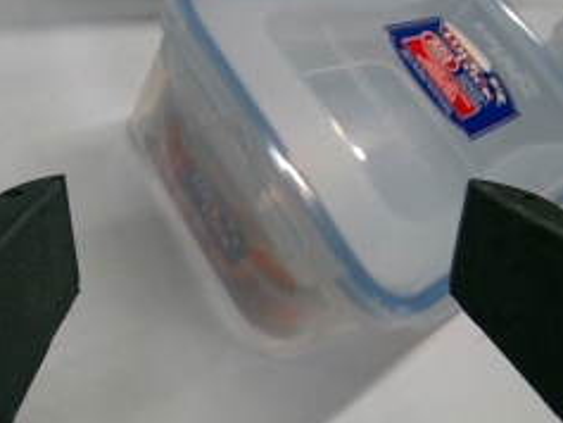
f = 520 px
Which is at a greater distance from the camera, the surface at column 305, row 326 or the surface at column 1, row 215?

The surface at column 305, row 326

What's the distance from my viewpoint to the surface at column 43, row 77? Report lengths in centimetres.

19 cm

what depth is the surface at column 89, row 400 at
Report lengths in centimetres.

15 cm

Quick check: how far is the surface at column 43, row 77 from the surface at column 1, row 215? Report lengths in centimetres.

13 cm

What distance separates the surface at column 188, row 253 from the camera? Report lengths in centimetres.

19 cm

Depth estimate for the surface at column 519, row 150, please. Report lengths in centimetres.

20 cm

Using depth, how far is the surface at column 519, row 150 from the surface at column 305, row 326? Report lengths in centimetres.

10 cm

